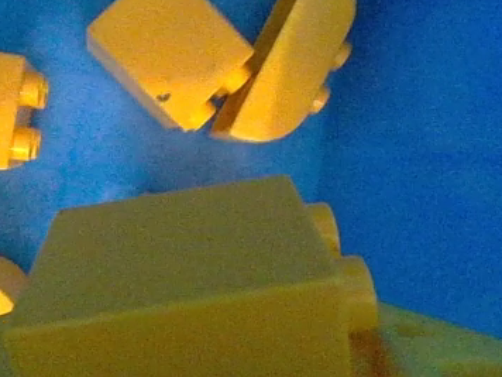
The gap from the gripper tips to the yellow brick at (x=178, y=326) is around 3.5 centimetres.
